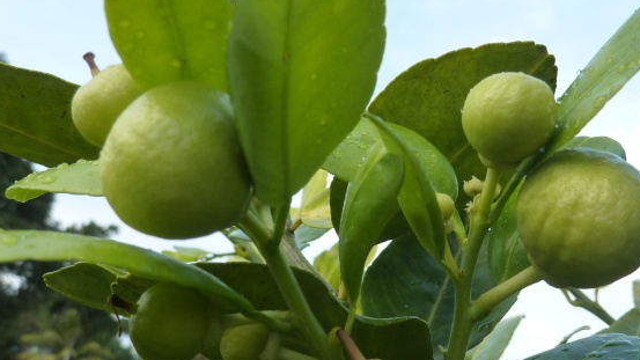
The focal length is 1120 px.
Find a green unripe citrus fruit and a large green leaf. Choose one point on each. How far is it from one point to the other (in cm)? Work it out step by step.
Green unripe citrus fruit: at (176, 163), depth ≈ 26.3 cm
Large green leaf: at (637, 42), depth ≈ 30.2 cm
Gap across the image ≈ 12.3 cm
Depth gap = 30.2 − 26.3 = 3.9 cm
Total distance = √(gap across the image² + depth gap²) = √(12.3² + 3.9²) = 12.9 cm
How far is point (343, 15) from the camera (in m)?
0.270
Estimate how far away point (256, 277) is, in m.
0.331
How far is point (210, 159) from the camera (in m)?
0.268
